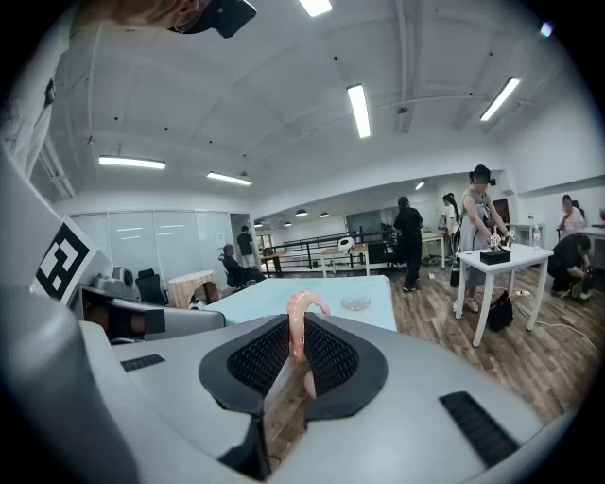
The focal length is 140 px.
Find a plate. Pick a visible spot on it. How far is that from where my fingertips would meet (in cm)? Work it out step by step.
Where the fingertips would meet: at (292, 309), depth ~ 10.7 cm
Plate: at (354, 302), depth ~ 70.7 cm
Forward = object depth - fingertip depth = 70.7 - 10.7 = 60.0 cm
Right of the fingertips ~ 29.5 cm
Down from the fingertips ~ 27.2 cm
Total distance = sqrt(forward**2 + right**2 + down**2) = sqrt(60.0**2 + 29.5**2 + 27.2**2) = 72.2 cm
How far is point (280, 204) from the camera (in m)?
4.257
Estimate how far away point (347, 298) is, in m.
0.784
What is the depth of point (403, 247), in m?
2.549
